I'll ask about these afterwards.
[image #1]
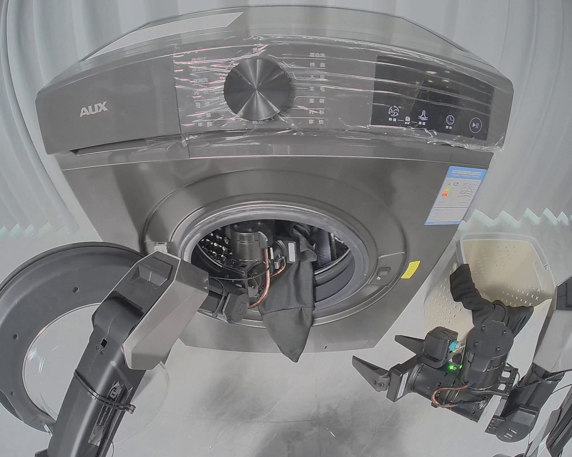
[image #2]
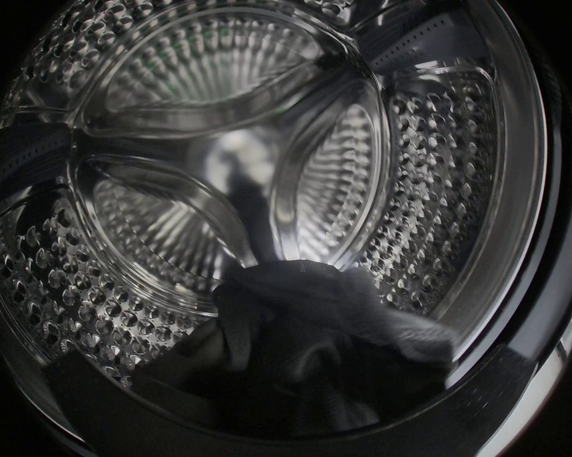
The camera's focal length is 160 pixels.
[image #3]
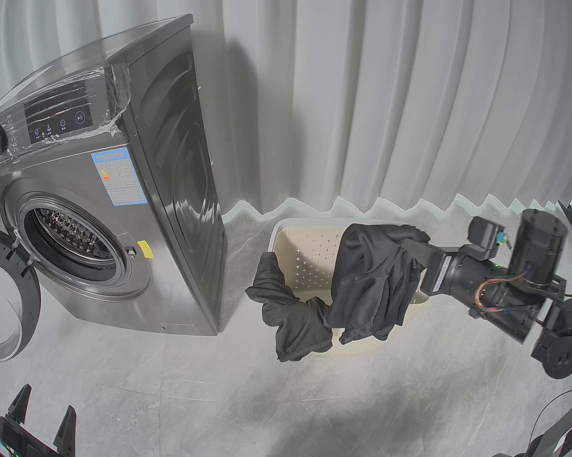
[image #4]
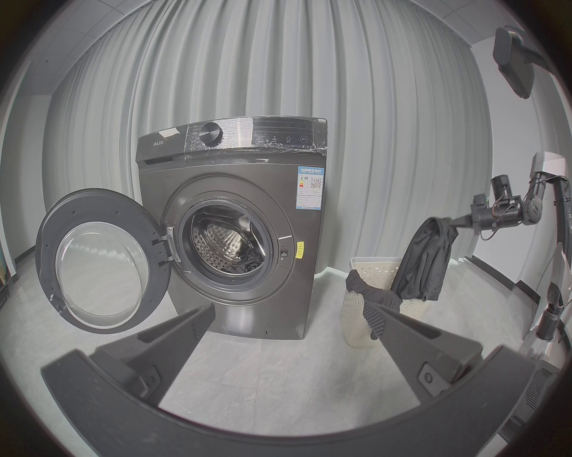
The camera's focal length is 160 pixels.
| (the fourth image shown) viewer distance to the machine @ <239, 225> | 0.500 metres |
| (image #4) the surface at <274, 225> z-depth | 0.434 metres |
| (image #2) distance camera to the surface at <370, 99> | 0.176 metres |
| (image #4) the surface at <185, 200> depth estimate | 0.415 metres |
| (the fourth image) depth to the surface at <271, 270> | 0.481 metres |
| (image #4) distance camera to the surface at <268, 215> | 0.424 metres |
